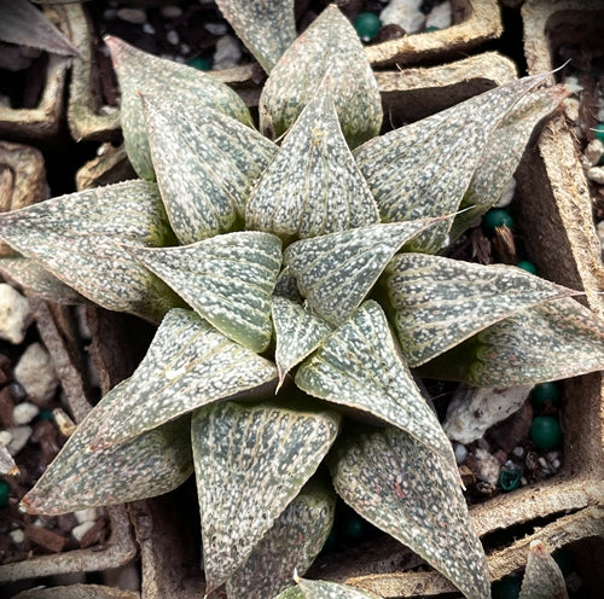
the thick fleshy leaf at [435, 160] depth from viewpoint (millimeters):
149
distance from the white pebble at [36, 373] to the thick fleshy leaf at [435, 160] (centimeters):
6.9
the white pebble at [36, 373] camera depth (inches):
7.3
